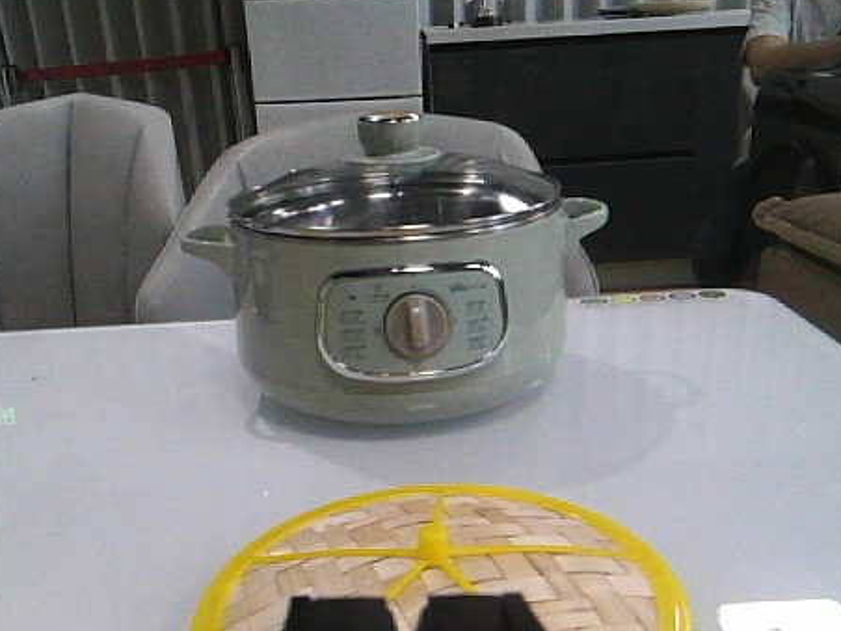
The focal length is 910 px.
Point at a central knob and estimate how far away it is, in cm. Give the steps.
Pixel: (417, 317)
Endpoints: (417, 293), (417, 358)
Size in the image = 358 - 293 = 65 px
Physical size ≈ 4.0 cm
Depth = focal length * physical size / size in the image = 910 * 4.0 / 65 = 56.0 cm
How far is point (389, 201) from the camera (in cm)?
61.9
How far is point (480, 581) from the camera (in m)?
0.397
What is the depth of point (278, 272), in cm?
58.6
